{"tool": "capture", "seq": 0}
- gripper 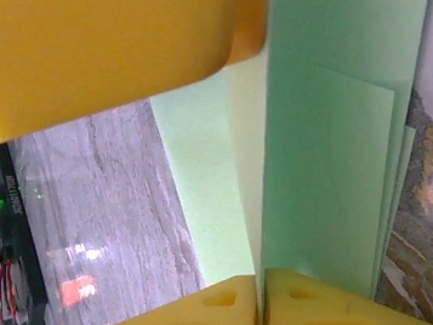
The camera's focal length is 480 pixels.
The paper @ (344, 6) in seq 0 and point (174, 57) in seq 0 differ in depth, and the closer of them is point (174, 57) in seq 0.
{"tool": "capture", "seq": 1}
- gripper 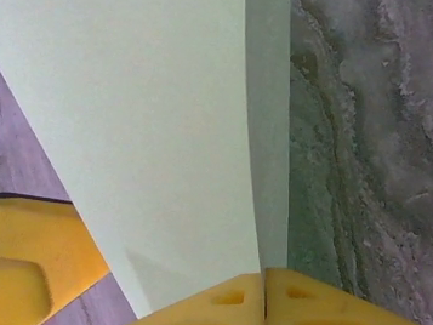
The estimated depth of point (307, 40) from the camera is 5 inches.
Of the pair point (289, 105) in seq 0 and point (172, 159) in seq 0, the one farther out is point (172, 159) in seq 0.
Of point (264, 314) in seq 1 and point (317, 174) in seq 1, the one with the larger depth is point (317, 174) in seq 1.
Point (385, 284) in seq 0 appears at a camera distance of 3 inches.
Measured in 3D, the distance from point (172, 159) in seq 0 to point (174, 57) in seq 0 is 4 inches.
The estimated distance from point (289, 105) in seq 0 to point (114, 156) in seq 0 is 5 inches.
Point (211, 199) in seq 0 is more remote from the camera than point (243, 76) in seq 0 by 1 inch.
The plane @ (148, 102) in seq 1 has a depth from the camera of 6 inches.
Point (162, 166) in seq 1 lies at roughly 6 inches from the camera.
